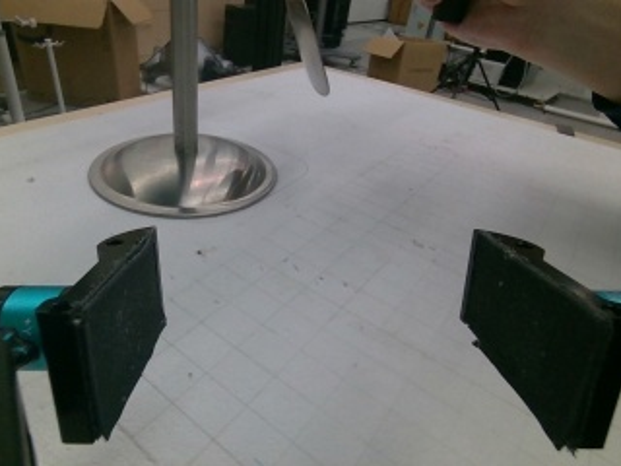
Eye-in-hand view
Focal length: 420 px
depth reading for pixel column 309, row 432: 171 mm.
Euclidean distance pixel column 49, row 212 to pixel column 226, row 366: 173 mm.
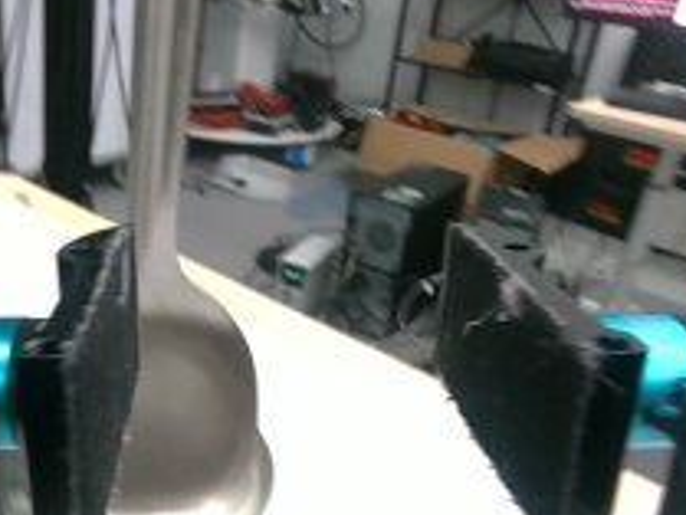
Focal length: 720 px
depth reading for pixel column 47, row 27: 1331 mm.
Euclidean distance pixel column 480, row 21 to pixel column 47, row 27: 2233 mm.
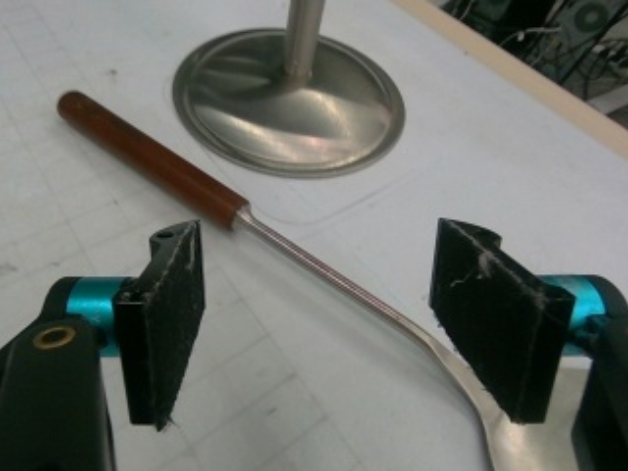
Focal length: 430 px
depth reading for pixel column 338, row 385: 171 mm.
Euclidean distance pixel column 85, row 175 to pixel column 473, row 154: 224 mm.
